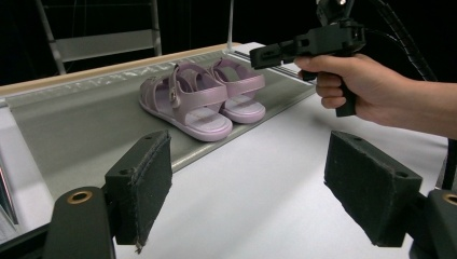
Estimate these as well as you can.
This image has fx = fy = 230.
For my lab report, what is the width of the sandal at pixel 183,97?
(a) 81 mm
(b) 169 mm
a
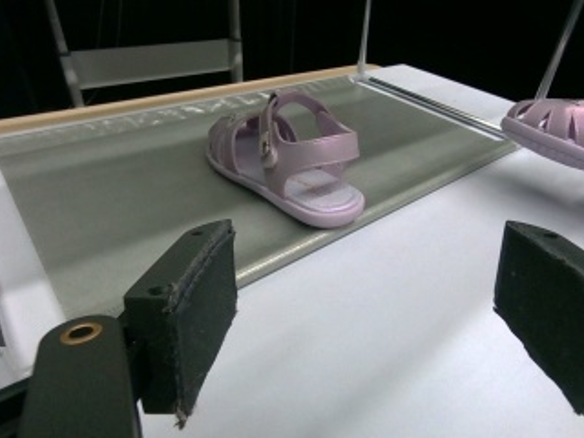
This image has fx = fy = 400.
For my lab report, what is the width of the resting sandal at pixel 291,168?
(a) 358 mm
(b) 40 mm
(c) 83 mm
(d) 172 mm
c
